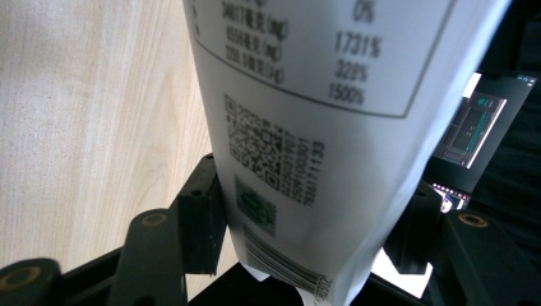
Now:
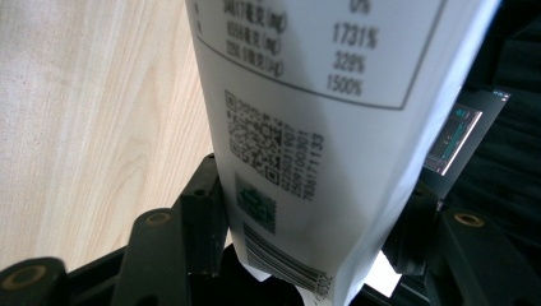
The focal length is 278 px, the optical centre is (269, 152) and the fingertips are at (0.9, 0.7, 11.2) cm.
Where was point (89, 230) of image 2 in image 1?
[117, 238]
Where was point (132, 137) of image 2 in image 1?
[152, 145]
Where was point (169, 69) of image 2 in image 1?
[184, 76]
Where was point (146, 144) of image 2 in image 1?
[166, 152]
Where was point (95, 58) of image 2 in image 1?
[113, 69]
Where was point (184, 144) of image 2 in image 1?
[203, 151]
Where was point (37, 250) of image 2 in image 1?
[69, 261]
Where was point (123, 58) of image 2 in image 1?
[140, 67]
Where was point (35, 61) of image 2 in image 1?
[58, 76]
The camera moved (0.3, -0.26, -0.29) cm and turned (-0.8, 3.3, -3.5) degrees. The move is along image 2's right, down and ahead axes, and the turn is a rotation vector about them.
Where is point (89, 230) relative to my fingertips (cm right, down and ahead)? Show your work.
Match in image 1: (117, 238)
Lens distortion: small
Corrected for the turn = (117, 238) rotated by (0.8, -3.3, 3.5) degrees = (91, 226)
Disparity in y = 226 − 230 = -4 px, too small to triangulate
Depth by eye ≈ 21.7 cm
Right of the camera ≈ -14.2 cm
Down from the camera ≈ 6.1 cm
From the fingertips = (right, down, depth) − fingertips = (-14.2, 6.1, 21.7) − (0.9, 0.7, 11.2) = (-15.1, 5.4, 10.5) cm
Between the fingers? no
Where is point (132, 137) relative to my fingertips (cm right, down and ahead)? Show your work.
Match in image 1: (152, 145)
Lens distortion: small
Corrected for the turn = (152, 145) rotated by (0.8, -3.3, 3.5) degrees = (133, 133)
Disparity in y = 133 − 137 = -4 px, too small to triangulate
Depth by eye ≈ 21.1 cm
Right of the camera = (x − centre x) × depth ÷ focal length = (132 − 269) × 21.1 ÷ 278 = -10.4 cm
Down from the camera = (y − centre y) × depth ÷ focal length = (137 − 152) × 21.1 ÷ 278 = -1.1 cm
From the fingertips = (right, down, depth) − fingertips = (-10.4, -1.1, 21.1) − (0.9, 0.7, 11.2) = (-11.3, -1.8, 9.9) cm
Between the fingers? no
